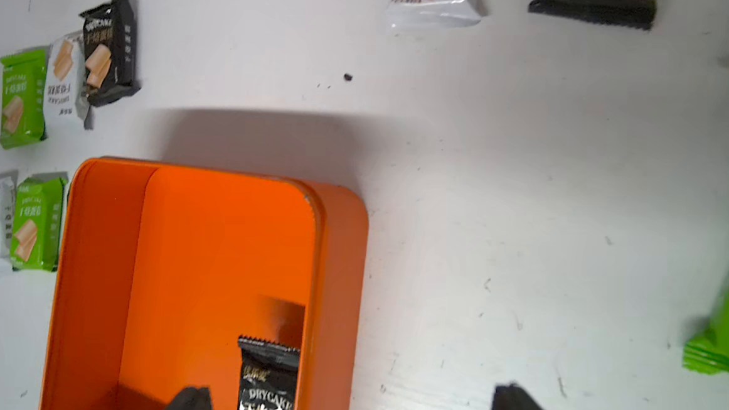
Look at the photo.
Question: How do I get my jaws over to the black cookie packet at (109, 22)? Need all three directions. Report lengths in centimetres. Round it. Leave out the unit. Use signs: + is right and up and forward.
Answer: -19, 3, 28

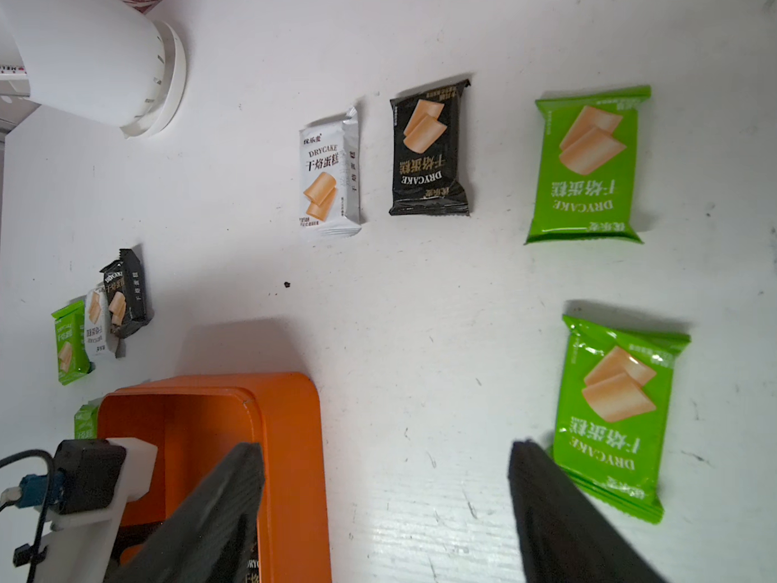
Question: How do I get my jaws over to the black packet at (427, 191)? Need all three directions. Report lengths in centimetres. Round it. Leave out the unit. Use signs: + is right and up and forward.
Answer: 3, 1, 16

